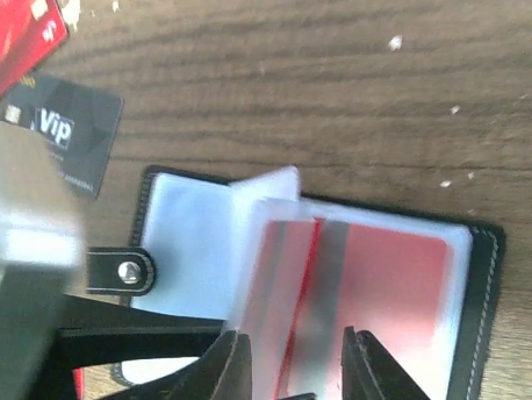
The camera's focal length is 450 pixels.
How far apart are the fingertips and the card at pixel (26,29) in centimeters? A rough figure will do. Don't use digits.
twenty-five centimetres
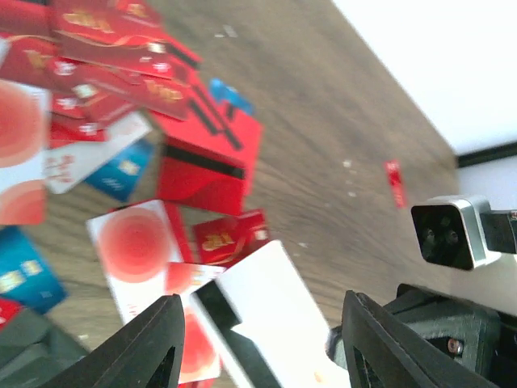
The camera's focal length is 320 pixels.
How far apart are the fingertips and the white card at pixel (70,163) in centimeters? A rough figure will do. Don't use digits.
eighteen centimetres
